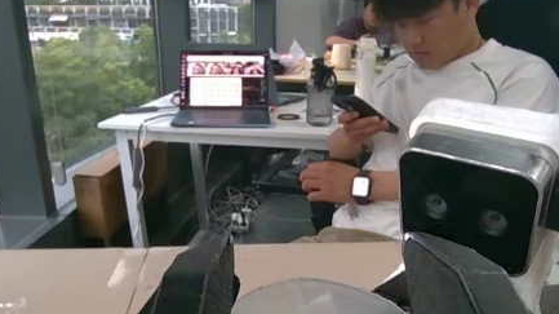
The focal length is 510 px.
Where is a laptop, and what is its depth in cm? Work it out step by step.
Pixel: (223, 85)
Opposite edges: (181, 89), (269, 89)
Apparent span = 269 - 181 = 88 px
Actual span ~ 26.0 cm
Depth = focal length * actual span / apparent span = 510 * 26.0 / 88 = 150.7 cm
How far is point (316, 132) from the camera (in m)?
1.356
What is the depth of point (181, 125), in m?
1.352
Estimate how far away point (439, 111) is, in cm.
14.8
